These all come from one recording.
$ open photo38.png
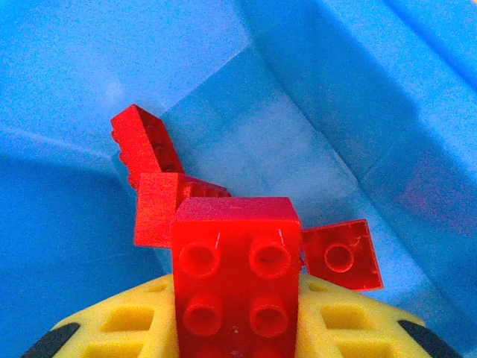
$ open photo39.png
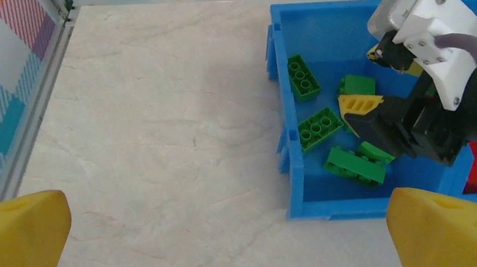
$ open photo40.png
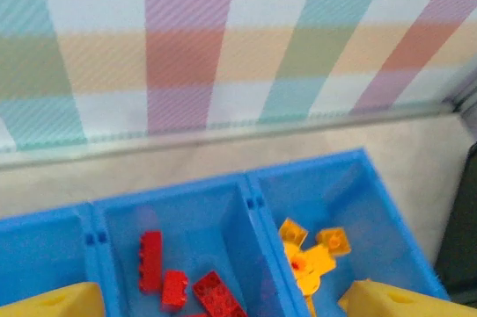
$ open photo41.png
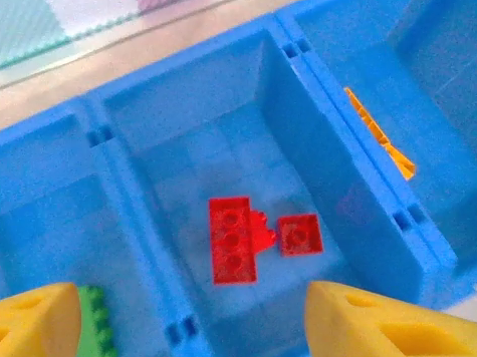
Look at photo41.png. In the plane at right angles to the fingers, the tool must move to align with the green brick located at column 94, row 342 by 0.07 m left and 0.19 m down.
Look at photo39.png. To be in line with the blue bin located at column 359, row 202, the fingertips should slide 0.14 m right.
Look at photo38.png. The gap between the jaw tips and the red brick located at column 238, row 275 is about 0.03 m.
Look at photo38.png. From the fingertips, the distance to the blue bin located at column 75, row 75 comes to 0.12 m.
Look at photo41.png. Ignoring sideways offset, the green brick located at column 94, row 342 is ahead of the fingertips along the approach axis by 0.14 m.
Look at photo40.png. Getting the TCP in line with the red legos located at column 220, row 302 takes 0.00 m left and 0.22 m down.
